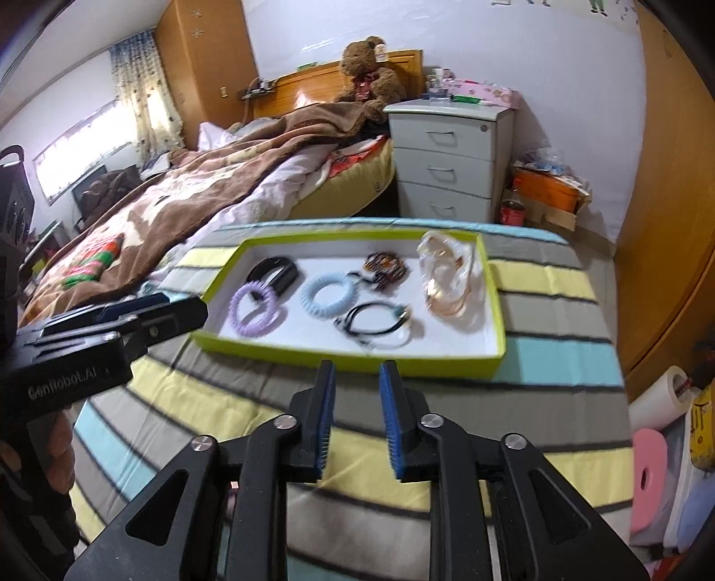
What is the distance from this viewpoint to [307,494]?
0.490 ft

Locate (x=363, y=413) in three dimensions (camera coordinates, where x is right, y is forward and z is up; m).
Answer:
(0.006, 0.188, -0.082)

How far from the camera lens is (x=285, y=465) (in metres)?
0.062

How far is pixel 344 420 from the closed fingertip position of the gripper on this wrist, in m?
0.077

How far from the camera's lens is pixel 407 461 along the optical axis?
6.1cm

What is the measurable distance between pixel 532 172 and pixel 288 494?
4.016ft

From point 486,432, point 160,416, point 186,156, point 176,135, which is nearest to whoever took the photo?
point 486,432

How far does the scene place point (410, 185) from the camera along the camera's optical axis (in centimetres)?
98.5

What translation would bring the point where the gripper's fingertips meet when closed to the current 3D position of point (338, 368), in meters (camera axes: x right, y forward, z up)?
(-0.015, 0.082, -0.017)

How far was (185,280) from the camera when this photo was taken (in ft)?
1.138

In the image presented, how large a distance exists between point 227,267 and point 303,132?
83.2cm

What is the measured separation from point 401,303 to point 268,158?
0.806 metres

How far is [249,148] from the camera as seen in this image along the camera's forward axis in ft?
3.331

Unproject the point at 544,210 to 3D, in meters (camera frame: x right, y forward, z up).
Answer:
(0.740, 0.854, 0.352)

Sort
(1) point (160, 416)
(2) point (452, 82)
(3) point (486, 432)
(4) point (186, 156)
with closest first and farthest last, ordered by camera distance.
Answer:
(3) point (486, 432) → (1) point (160, 416) → (2) point (452, 82) → (4) point (186, 156)

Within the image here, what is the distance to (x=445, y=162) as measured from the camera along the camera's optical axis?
0.832 m

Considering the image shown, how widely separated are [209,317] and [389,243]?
0.690 feet

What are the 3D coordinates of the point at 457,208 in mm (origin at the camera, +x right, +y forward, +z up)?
(376, 928, 341)

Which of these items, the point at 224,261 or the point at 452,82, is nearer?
the point at 224,261

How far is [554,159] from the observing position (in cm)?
82.5

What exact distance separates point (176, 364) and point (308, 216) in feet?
2.151

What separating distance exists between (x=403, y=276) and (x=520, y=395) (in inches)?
6.34

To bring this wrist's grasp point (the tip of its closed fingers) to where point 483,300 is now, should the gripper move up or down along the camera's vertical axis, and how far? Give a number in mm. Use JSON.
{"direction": "up", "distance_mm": 37}

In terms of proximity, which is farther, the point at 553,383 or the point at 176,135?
the point at 176,135

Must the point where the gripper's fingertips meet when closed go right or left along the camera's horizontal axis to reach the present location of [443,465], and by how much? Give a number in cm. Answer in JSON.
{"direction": "right", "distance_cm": 2.0}

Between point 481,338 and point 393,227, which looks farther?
point 393,227

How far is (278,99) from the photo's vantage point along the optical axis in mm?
1539
